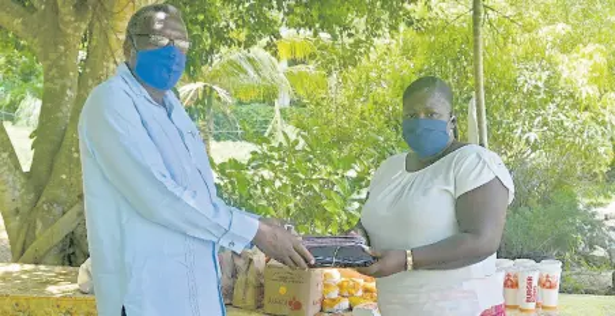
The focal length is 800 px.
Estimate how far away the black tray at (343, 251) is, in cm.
236.9
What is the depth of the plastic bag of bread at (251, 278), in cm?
390.2
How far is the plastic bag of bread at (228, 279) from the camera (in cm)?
396.1
